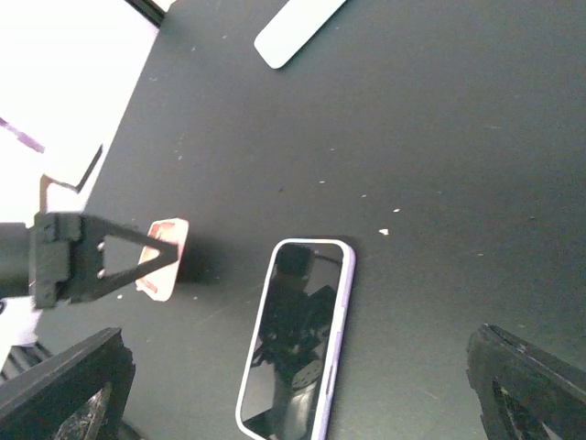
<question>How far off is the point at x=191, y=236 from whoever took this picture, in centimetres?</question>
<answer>41.3 cm</answer>
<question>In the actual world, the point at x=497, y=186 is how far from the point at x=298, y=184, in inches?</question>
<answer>6.5 in</answer>
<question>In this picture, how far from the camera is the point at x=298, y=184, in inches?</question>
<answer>13.2 in</answer>
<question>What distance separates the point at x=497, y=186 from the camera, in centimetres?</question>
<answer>22.6 cm</answer>
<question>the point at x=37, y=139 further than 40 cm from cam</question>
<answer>yes</answer>
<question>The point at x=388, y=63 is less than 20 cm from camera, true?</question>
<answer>no</answer>
